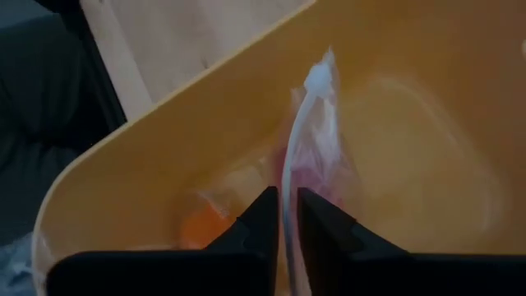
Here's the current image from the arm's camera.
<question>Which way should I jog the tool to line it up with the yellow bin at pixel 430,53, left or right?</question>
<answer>Right</answer>
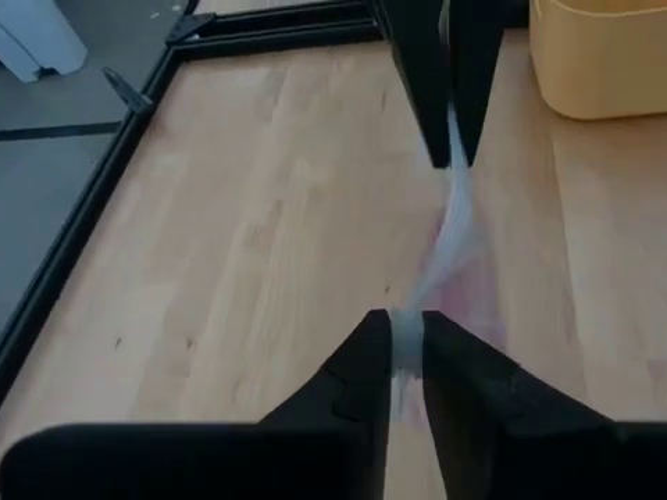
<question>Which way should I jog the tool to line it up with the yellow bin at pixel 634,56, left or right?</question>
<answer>Right</answer>
